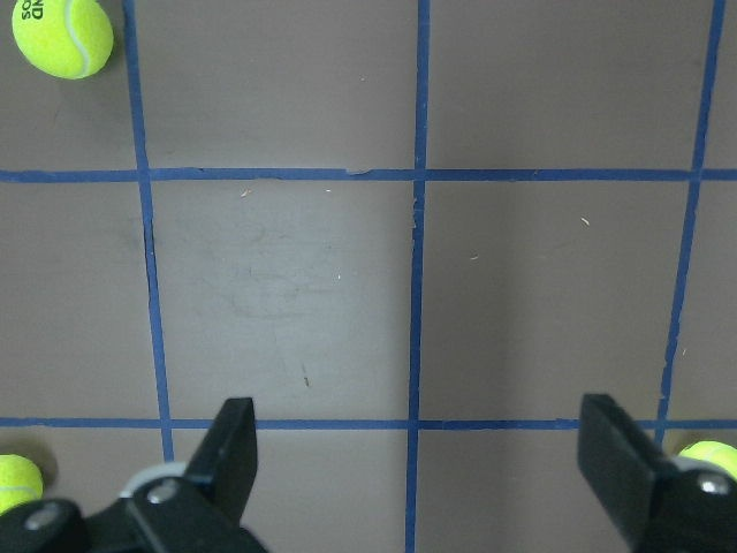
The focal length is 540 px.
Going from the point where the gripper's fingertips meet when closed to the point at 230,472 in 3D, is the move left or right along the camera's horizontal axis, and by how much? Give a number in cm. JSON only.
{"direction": "left", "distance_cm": 4.5}

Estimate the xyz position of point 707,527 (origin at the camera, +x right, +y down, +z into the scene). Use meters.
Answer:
(0.053, 0.041, 0.087)

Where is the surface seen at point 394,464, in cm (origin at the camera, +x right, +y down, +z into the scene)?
(1.6, 18.7, 53.0)

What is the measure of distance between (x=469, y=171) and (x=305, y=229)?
5.96 inches

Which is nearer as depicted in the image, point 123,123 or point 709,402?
point 123,123

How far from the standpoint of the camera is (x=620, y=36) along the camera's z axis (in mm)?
440

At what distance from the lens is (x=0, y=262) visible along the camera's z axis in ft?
1.584

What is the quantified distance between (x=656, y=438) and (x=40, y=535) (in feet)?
1.830

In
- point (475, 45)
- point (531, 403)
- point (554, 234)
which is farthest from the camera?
point (531, 403)

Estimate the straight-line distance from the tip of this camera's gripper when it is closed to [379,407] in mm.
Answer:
368

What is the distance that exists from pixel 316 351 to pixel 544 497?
27.2 cm

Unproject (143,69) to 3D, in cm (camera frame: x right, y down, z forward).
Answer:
(-19.5, -17.0, 44.6)

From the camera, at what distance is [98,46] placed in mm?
406

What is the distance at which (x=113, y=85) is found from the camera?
0.449 metres

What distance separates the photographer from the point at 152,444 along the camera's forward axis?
52.5cm

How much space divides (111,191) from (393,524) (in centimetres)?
41.7

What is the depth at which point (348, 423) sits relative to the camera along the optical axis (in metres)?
0.520

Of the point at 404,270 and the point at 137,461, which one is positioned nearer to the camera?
the point at 404,270

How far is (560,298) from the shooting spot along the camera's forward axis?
19.36 inches

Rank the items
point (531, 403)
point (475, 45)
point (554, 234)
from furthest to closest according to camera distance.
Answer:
point (531, 403) > point (554, 234) > point (475, 45)

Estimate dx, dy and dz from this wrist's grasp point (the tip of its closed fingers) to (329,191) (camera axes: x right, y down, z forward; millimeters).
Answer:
(-53, -110, 310)

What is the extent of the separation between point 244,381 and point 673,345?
1.322 feet

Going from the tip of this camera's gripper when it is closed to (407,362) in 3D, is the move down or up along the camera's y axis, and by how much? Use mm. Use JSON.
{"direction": "down", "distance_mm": 44}

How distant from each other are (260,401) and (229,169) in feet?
0.714

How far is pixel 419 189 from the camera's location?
46.9 centimetres

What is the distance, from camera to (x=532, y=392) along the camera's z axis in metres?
0.513
